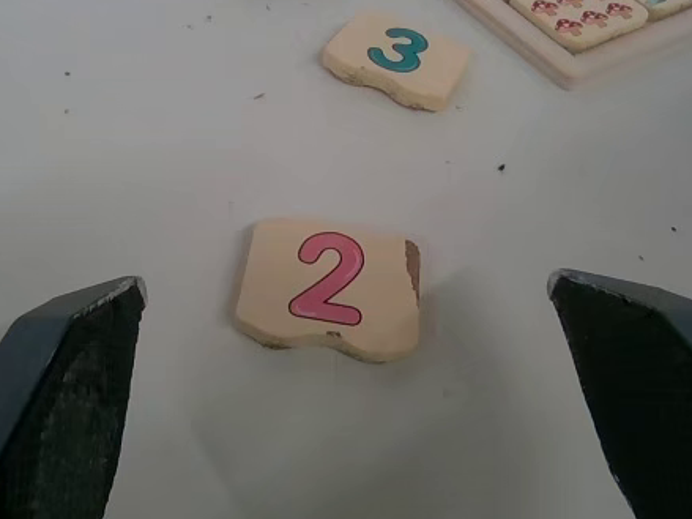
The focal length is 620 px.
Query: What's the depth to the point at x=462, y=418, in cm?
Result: 12 centimetres
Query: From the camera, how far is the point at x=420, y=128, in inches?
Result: 6 inches
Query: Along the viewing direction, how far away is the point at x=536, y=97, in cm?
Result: 17 centimetres
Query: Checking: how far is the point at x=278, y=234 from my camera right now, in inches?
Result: 5 inches
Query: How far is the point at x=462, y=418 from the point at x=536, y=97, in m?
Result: 0.10 metres
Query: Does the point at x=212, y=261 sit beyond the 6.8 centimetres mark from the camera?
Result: Yes
